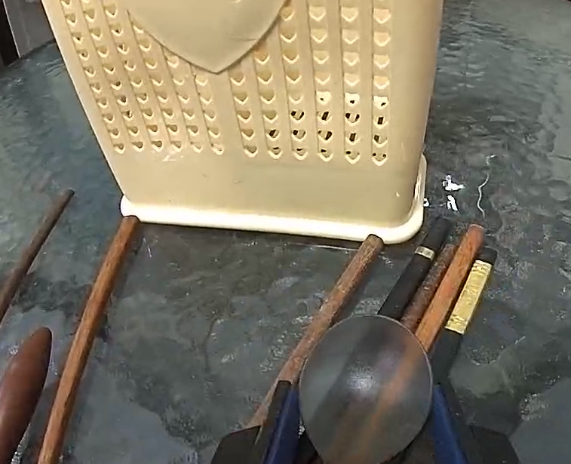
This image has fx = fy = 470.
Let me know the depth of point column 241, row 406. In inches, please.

5.4 inches

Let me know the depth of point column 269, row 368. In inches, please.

5.7 inches

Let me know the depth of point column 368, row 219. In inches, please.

6.8 inches

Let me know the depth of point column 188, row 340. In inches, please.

6.2 inches

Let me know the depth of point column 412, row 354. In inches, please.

4.6 inches

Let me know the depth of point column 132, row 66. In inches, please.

5.8 inches

